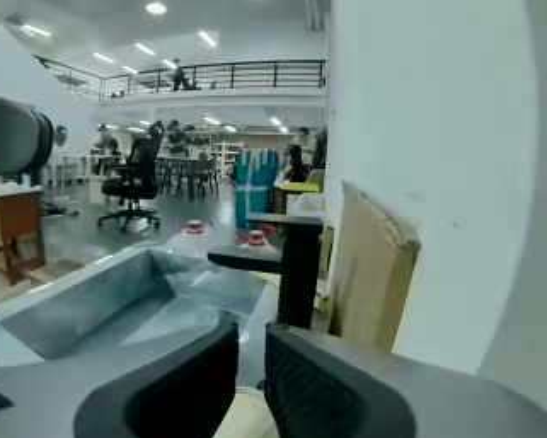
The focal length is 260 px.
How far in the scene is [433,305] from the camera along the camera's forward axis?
0.135m

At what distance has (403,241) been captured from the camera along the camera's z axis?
0.180 meters

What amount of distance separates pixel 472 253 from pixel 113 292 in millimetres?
646

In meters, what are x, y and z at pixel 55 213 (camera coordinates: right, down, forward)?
(-2.633, -0.002, 2.497)

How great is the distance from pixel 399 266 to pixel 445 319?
0.216 ft

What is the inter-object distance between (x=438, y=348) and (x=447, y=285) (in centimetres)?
3.4

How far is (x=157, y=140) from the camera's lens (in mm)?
2467

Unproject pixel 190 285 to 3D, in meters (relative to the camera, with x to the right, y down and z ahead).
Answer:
(-0.215, 0.177, 0.645)

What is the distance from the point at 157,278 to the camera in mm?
669

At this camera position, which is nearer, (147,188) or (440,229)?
(440,229)

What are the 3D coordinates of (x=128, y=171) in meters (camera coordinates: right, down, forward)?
(-1.508, -0.478, 2.391)

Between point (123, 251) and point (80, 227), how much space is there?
2.534 metres

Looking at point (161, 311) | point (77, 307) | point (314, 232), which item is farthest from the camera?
point (161, 311)

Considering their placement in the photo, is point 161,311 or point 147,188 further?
point 147,188

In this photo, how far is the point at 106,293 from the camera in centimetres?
50.7

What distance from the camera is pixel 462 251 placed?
112mm

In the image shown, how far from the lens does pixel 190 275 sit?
0.637m

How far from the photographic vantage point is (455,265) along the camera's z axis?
116mm

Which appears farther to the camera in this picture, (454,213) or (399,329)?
(399,329)

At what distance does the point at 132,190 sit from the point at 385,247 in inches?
105.47

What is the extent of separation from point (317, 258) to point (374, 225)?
0.088 meters

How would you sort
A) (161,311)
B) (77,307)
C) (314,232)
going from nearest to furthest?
(314,232) < (77,307) < (161,311)

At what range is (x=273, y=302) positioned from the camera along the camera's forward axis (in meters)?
0.461
